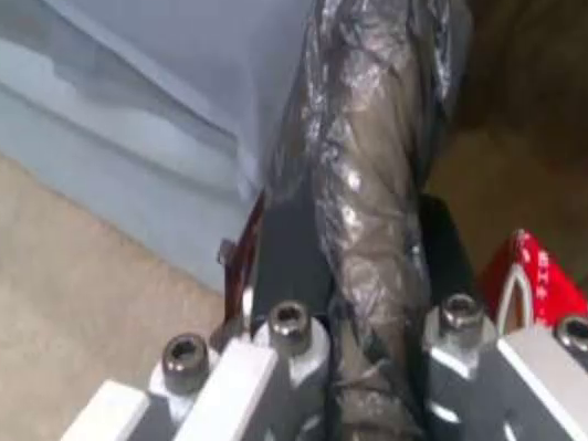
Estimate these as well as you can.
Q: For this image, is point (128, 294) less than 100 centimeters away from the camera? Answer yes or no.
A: Yes
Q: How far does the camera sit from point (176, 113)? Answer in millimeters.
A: I'd estimate 396 millimeters.
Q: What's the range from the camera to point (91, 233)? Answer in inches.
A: Maybe 27.8 inches.
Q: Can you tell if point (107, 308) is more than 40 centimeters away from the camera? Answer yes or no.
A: Yes
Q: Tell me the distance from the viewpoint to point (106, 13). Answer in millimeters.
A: Around 416 millimeters.
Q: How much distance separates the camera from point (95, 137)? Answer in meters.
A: Its depth is about 0.570 meters.
